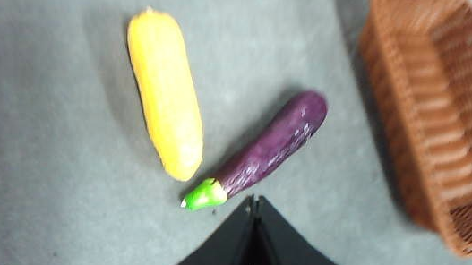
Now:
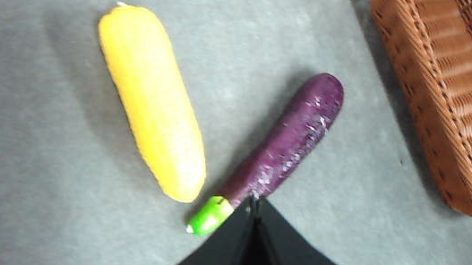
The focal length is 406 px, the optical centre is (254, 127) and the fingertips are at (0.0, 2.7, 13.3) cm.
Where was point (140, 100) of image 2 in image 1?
[155, 91]
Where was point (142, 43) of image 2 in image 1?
[163, 44]
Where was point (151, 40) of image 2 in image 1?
[171, 43]
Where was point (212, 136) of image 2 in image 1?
[211, 130]
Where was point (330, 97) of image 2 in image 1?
[315, 110]
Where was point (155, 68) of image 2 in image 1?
[171, 65]
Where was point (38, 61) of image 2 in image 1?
[74, 49]
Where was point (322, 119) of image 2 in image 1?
[306, 127]
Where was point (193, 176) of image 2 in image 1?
[191, 157]
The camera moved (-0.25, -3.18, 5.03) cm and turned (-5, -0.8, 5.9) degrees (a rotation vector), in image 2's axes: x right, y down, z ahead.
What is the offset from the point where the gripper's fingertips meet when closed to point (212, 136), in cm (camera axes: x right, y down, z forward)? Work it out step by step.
Same point in image 1: (211, 130)
Lens distortion: small
Corrected for the turn = (211, 130) rotated by (5, 0.8, -5.9) degrees = (215, 99)
Shift in y = 99 − 136 = -37 px
Pixels from centre = 99 − 127 = -28 px
Depth = (focal length × move down − pixels from centre × move ahead) ÷ shift = (406 × (-3.18) − (-28) × 5.03) ÷ (-37) = (-1291.08 − (-140.84)) ÷ (-37) = -1150.24 ÷ (-37) = 31.1 cm
Right of the camera = (x − centre x) × depth ÷ focal length = (212 − 254) × 31.1 ÷ 406 = -3.2 cm
Down from the camera = (y − centre y) × depth ÷ focal length = (136 − 127) × 31.1 ÷ 406 = 0.7 cm
From the fingertips = (right, down, depth) − fingertips = (-3.2, 0.7, 31.1) − (0.0, 2.7, 13.3) = (-3.2, -2.0, 17.8) cm
Between the fingers? no
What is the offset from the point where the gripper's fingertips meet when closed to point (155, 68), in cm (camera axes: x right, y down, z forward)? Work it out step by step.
Same point in image 1: (171, 65)
Lens distortion: small
Corrected for the turn = (171, 65) rotated by (5, 0.8, -5.9) degrees = (168, 37)
Shift in y = 37 − 68 = -31 px
Pixels from centre = 37 − 127 = -90 px
Depth = (focal length × move down − pixels from centre × move ahead) ÷ shift = (406 × (-3.18) − (-90) × 5.03) ÷ (-31) = (-1291.08 − (-452.7)) ÷ (-31) = -838.38 ÷ (-31) = 27.0 cm
Right of the camera = (x − centre x) × depth ÷ focal length = (155 − 254) × 27.0 ÷ 406 = -6.6 cm
Down from the camera = (y − centre y) × depth ÷ focal length = (68 − 127) × 27.0 ÷ 406 = -3.9 cm
From the fingertips = (right, down, depth) − fingertips = (-6.6, -3.9, 27.0) − (0.0, 2.7, 13.3) = (-6.6, -6.6, 13.7) cm
Between the fingers? no
